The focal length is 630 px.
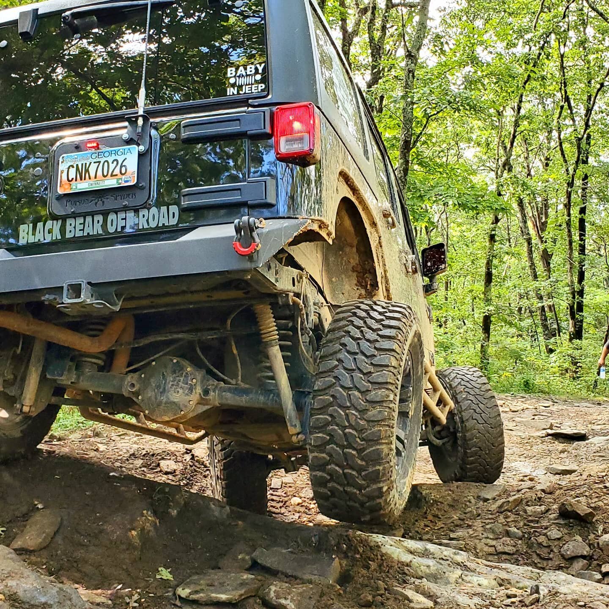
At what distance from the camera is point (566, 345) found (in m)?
16.7

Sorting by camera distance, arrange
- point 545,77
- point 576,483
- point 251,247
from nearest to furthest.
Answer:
point 251,247 < point 576,483 < point 545,77

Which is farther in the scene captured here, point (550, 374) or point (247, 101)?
point (550, 374)

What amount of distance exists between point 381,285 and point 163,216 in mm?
1561

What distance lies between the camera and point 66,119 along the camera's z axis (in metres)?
2.70

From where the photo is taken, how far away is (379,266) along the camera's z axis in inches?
140

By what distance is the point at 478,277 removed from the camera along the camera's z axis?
2445 centimetres

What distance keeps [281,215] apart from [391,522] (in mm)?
1500

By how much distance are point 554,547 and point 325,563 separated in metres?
1.60

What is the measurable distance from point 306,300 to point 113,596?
149cm

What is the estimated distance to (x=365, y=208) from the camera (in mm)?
3367

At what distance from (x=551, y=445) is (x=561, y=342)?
34.5 ft

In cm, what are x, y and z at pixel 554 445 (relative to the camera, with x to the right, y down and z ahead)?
(299, 168, 754)

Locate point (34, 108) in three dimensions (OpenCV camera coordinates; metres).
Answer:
(-1.22, -0.88, 2.85)

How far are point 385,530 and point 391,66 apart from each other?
31.1ft

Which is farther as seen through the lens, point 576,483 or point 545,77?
point 545,77

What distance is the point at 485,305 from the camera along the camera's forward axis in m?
15.9

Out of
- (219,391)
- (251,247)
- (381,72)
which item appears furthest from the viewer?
(381,72)

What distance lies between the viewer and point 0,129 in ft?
9.19

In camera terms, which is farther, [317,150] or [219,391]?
[219,391]

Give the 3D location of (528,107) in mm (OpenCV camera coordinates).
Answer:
(6955, -6103, 19594)

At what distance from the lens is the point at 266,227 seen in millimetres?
2203

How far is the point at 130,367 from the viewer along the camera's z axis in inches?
119
